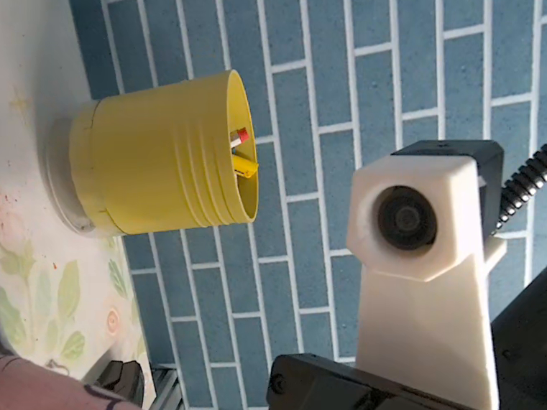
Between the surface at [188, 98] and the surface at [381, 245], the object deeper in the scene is the surface at [188, 98].
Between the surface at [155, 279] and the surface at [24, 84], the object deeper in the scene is the surface at [155, 279].
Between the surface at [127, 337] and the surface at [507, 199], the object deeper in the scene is the surface at [127, 337].
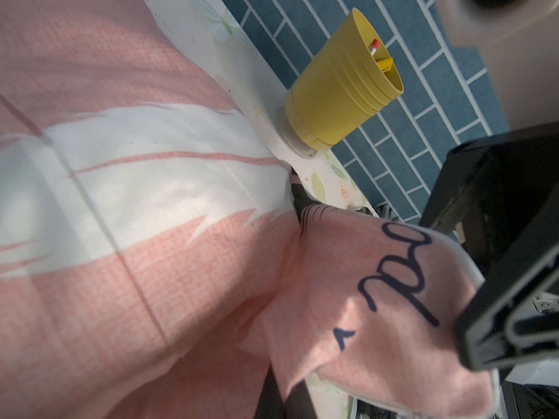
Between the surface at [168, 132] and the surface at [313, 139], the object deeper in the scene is the surface at [313, 139].
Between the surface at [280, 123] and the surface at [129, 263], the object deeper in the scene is the surface at [280, 123].
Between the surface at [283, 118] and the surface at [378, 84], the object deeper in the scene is the surface at [283, 118].
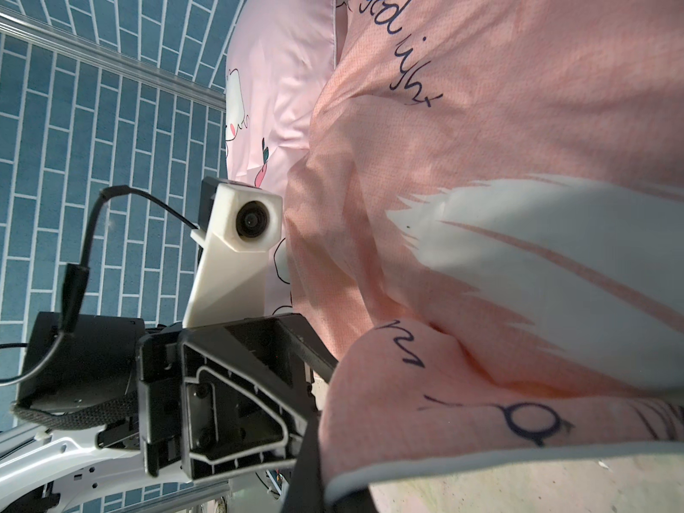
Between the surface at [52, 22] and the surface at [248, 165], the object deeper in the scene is the surface at [52, 22].
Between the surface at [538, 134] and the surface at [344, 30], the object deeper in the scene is the surface at [344, 30].
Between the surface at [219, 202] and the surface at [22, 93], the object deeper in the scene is the surface at [22, 93].
